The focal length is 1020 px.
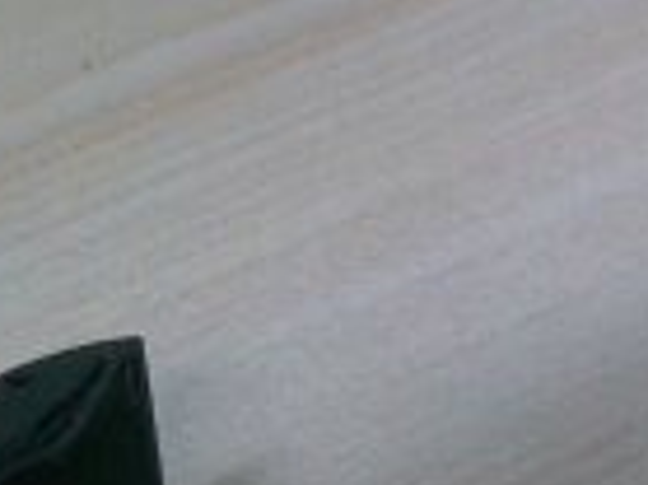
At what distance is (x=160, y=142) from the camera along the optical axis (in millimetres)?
132

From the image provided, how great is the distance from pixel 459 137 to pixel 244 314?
0.033 metres

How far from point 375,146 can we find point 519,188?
0.019 meters

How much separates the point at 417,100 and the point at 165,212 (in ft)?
0.109

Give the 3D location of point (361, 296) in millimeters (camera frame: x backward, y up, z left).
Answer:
(-117, -6, -5)

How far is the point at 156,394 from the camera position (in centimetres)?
11.6

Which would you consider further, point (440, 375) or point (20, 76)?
point (20, 76)

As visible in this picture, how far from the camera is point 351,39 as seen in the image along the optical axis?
135 millimetres

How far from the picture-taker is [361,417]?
10.9 centimetres

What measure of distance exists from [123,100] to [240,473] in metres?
0.052

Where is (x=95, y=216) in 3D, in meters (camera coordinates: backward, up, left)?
(-0.129, 0.003, 0.026)

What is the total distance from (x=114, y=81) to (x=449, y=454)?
0.216 ft

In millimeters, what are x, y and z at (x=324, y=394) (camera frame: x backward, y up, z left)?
(-112, -17, 0)

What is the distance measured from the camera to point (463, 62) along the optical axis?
130 mm

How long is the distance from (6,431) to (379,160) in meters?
0.061

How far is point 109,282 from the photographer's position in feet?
0.406

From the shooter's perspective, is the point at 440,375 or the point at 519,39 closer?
the point at 440,375

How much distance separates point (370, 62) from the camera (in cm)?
13.2

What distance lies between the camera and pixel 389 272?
4.61 inches

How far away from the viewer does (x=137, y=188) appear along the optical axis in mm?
130
